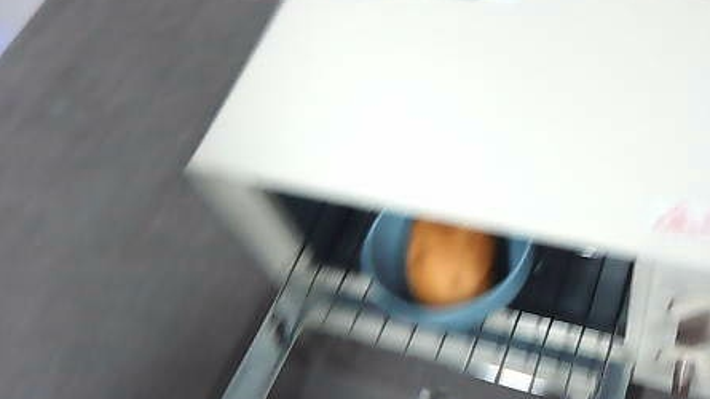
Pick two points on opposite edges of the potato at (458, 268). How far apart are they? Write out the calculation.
True span ~ 6.1 cm
Endpoints: (405, 259), (493, 274)
Span in pixels = sqrt((493 - 405)**2 + (274 - 259)**2) = 89 px
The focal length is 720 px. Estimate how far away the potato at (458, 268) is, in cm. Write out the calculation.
Distance = focal length * true span / span in pixels = 720 * 6.1 / 89 = 49.3 cm
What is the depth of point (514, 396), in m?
0.561
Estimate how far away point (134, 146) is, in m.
0.769
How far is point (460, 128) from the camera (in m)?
0.428
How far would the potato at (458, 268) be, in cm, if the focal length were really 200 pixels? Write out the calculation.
Distance = focal length * true span / span in pixels = 200 * 6.1 / 89 = 13.7 cm
